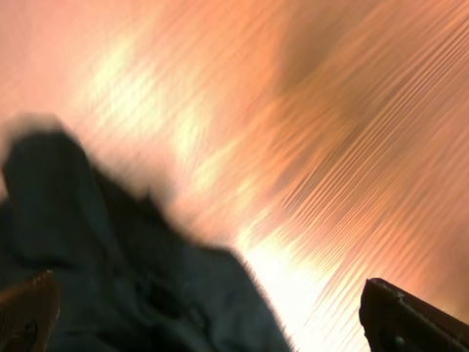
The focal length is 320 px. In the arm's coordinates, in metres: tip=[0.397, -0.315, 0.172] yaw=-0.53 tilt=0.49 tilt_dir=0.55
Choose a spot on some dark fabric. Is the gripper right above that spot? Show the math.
Dark fabric: at (159, 292)
Going straight down, the gripper lands at: (161, 211)
Offset right in the image ≈ -0.001 m
Offset up in the image ≈ -0.070 m
Image right, in the arm's axes = (cos(yaw), sin(yaw)) = (cos(-0.53), sin(-0.53)) = (0.863, -0.506)
Image up, in the arm's axes = (-sin(yaw), cos(yaw)) = (0.506, 0.863)
Move = offset right × image right + offset up × image up = -0.001 × (0.863, -0.506) + (-0.070) × (0.506, 0.863) = (-0.036, -0.060) m
Goal = tip + move = (0.397, -0.315) + (-0.036, -0.060) = (0.361, -0.375) m
Length of the move = √((-0.036)² + (-0.060)²) = 0.070 m
Lined up (within 0.02 m)? 0.070 ≥ 0.02, so no
